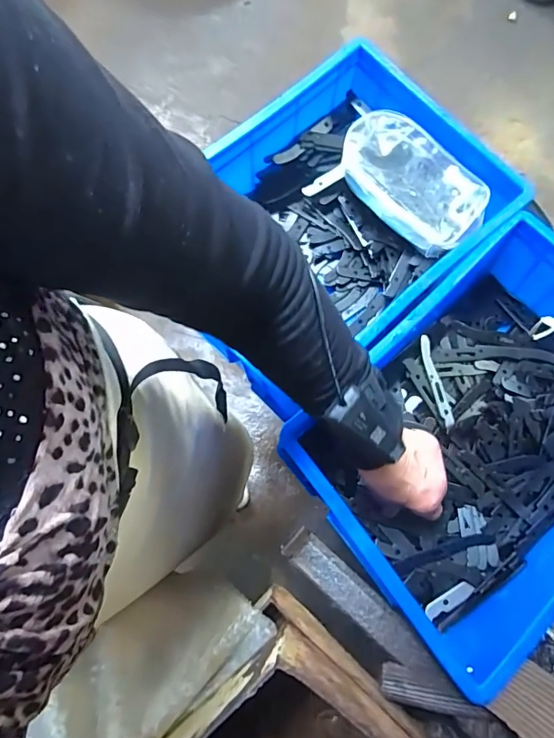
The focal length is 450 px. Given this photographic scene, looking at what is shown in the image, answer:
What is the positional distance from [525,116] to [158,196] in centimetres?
176.7

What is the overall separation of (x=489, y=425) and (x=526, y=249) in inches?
8.98

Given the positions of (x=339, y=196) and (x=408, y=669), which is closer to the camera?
(x=408, y=669)

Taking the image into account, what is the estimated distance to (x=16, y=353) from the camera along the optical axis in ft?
0.63

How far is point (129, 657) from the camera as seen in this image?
49.8 cm

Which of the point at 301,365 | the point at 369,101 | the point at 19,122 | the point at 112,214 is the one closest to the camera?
the point at 19,122

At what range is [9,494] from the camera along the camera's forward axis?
0.580 ft

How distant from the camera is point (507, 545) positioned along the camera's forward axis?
1.627ft

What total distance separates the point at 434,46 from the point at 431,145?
57.48 inches

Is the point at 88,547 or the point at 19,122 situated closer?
the point at 19,122

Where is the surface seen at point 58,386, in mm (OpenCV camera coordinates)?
(-92, 7, 204)

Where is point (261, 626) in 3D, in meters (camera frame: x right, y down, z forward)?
(-0.013, 0.246, 0.439)

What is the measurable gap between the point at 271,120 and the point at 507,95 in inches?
56.04

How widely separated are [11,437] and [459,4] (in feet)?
6.99

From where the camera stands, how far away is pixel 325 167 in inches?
24.22

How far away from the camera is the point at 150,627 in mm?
525

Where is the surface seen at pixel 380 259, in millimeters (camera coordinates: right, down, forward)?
(147, -153, 622)

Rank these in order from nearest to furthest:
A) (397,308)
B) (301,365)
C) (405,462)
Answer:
(301,365) → (405,462) → (397,308)

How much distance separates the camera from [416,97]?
0.56m

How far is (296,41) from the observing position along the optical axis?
1641 millimetres

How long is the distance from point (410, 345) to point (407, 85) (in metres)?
0.33

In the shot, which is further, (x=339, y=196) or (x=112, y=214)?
(x=339, y=196)

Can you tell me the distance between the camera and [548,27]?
154.6 cm
